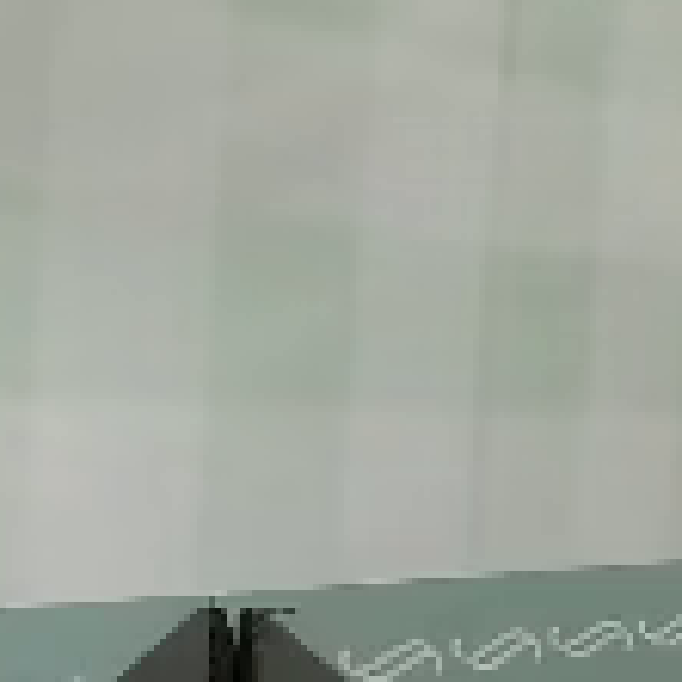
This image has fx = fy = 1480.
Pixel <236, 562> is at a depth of 30 cm.
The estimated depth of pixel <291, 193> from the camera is 31 cm.
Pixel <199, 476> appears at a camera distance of 29 cm.
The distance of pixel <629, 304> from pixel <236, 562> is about 13 cm.
